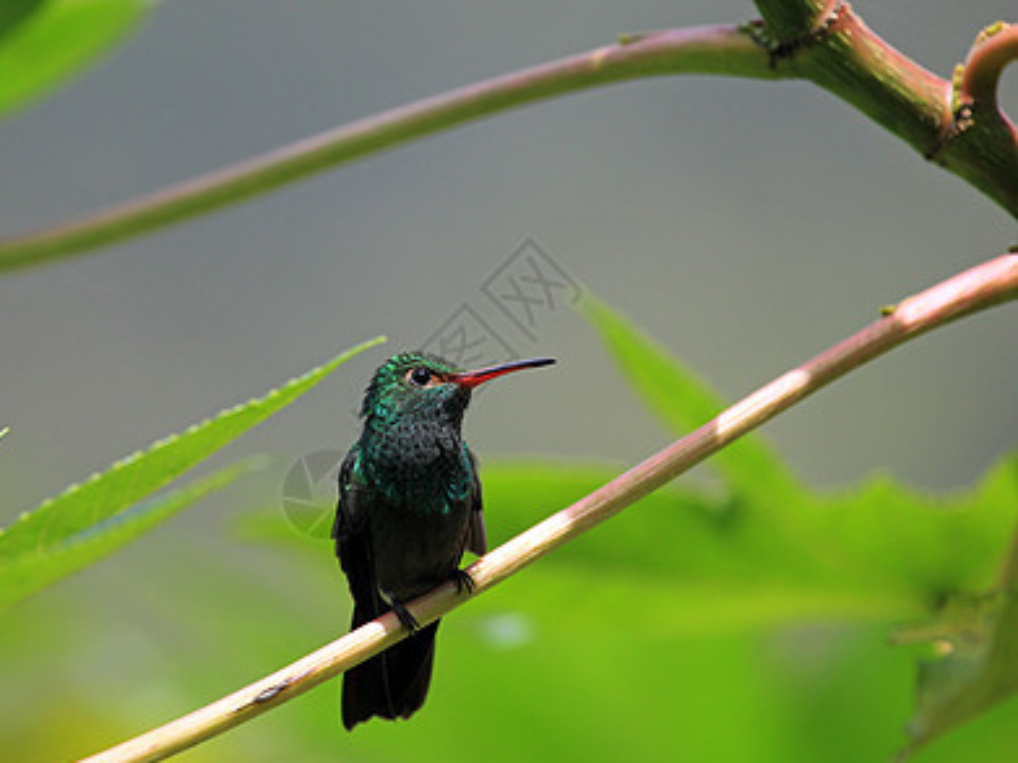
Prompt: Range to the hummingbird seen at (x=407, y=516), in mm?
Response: It's roughly 440 mm from the lens.

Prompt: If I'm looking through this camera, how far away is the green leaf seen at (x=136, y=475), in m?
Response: It's about 0.411 m away.

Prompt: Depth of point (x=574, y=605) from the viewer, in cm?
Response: Depth: 56.7 cm.

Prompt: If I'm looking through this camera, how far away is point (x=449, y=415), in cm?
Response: 42.9 cm, roughly.

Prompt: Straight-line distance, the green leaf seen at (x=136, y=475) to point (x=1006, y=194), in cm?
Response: Around 18.4 cm, point to point.

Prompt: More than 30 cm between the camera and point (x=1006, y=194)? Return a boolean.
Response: true

